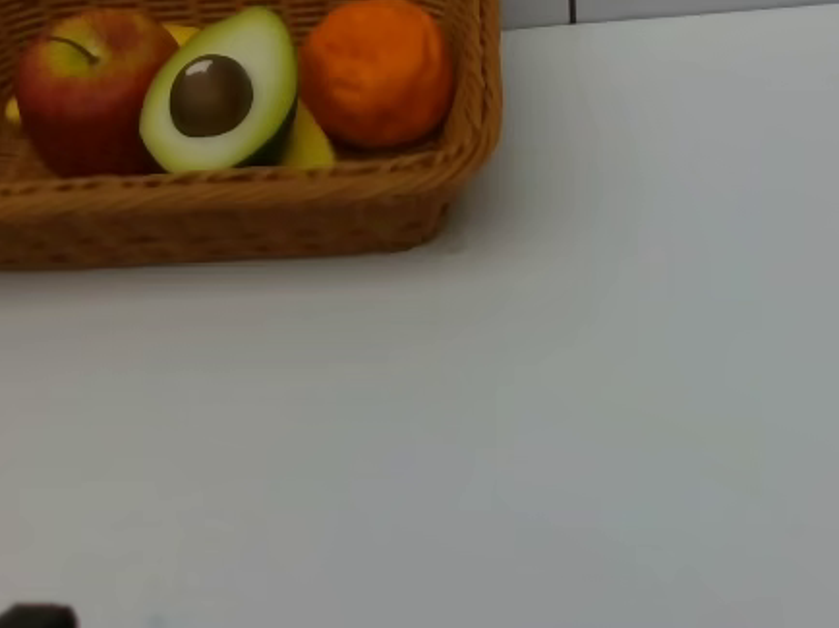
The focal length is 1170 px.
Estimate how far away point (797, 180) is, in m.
0.584
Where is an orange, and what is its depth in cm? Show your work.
Pixel: (374, 60)
Edge pixels: (362, 0), (389, 146)
Size in the image = √((389 - 362)² + (146 - 0)²) = 148 px
Real size ≈ 7.2 cm
Depth = focal length · real size / size in the image = 1170 · 7.2 / 148 = 56.9 cm
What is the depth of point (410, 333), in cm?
52.3
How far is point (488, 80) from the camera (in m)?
0.540
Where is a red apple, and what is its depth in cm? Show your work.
Pixel: (86, 74)
Edge pixels: (16, 92), (144, 92)
Size in the image = 144 - 16 = 128 px
Real size ≈ 5.6 cm
Depth = focal length · real size / size in the image = 1170 · 5.6 / 128 = 51.2 cm
